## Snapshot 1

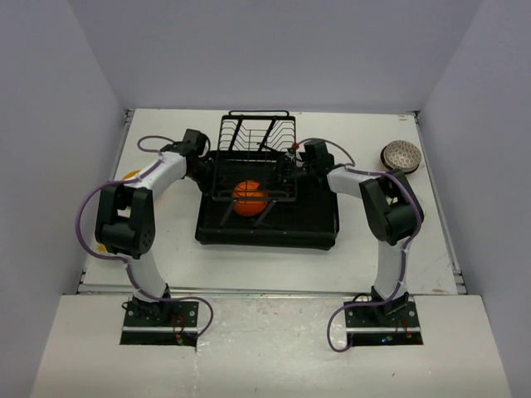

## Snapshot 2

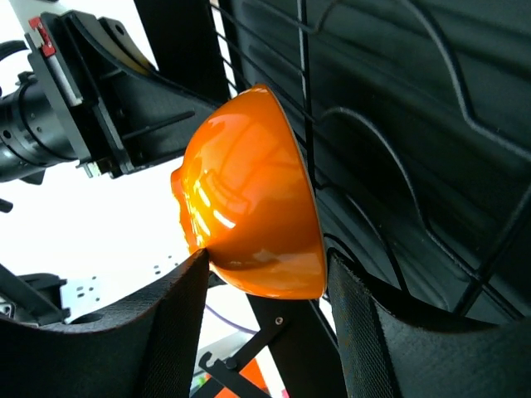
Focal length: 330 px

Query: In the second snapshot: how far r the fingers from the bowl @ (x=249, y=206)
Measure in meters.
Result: 0.029 m
